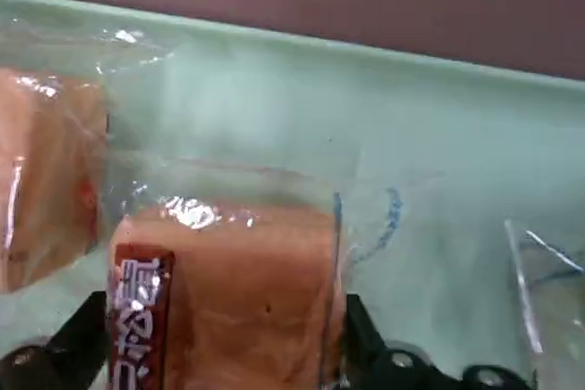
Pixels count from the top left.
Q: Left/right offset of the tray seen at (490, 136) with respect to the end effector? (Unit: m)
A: right: 0.096
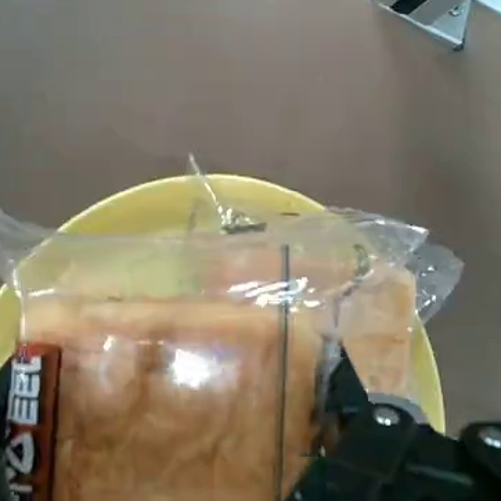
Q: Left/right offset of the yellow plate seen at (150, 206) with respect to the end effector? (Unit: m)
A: left: 0.017
